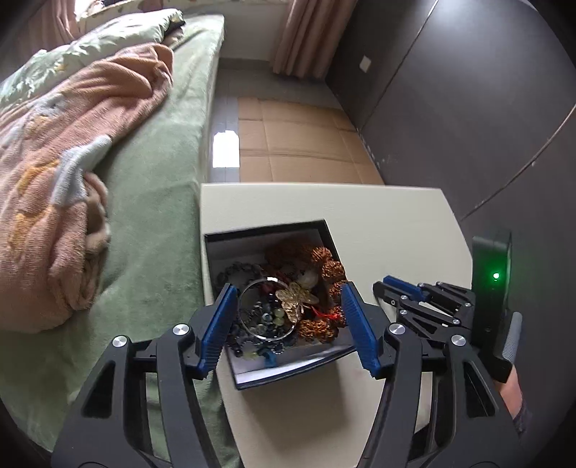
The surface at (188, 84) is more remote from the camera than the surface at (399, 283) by 141 mm.
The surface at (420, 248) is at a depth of 294 mm.
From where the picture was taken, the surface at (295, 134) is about 1048 mm away.
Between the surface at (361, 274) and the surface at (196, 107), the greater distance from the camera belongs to the surface at (196, 107).
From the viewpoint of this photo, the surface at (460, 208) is 630 mm away.
